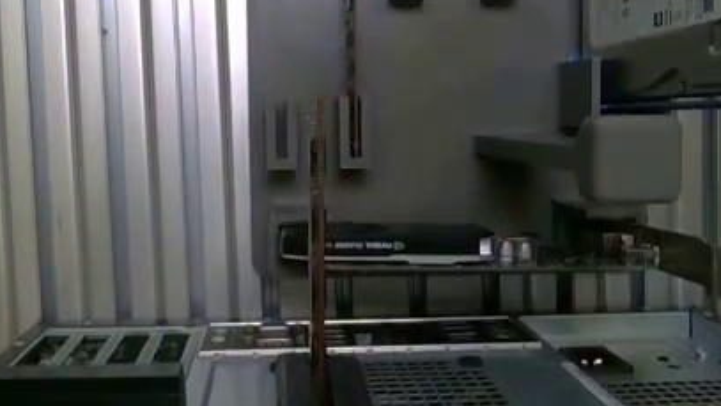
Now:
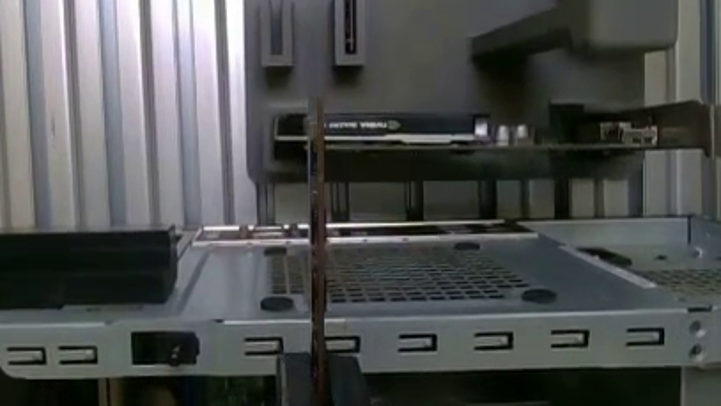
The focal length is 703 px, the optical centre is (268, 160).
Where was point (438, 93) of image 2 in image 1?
[442, 190]
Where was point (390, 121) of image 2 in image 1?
[395, 241]
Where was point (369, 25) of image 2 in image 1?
[373, 123]
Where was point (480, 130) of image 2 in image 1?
[485, 249]
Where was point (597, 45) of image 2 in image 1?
[602, 198]
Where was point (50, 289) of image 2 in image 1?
out of view
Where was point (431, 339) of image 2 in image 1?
out of view
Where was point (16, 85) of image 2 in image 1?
[23, 181]
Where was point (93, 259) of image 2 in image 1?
out of view
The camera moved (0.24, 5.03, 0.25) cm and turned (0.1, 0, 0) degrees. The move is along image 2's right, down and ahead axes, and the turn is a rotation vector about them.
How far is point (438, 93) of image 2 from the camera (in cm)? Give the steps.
Match in image 1: (442, 190)
Lens distortion: small
Corrected for the turn = (442, 190) rotated by (-0.1, 0, 0) degrees = (442, 191)
Shift in y = 191 - 93 = 98 px
Pixels from centre = 191 - 160 = 31 px
Depth = (focal length * move down - pixels from centre * move ahead) / shift = (703 * 5.03 - 31 * 0.25) / 98 = (3536.09 - 7.75) / 98 = 3528.34 / 98 = 36.0 cm
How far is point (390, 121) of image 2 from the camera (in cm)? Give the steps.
Match in image 1: (395, 241)
Lens distortion: small
Corrected for the turn = (395, 241) rotated by (-0.1, 0, 0) degrees = (395, 242)
Shift in y = 242 - 121 = 121 px
Pixels from centre = 242 - 160 = 82 px
Depth = (focal length * move down - pixels from centre * move ahead) / shift = (703 * 5.03 - 82 * 0.25) / 121 = (3536.09 - 20.5) / 121 = 3515.59 / 121 = 29.1 cm
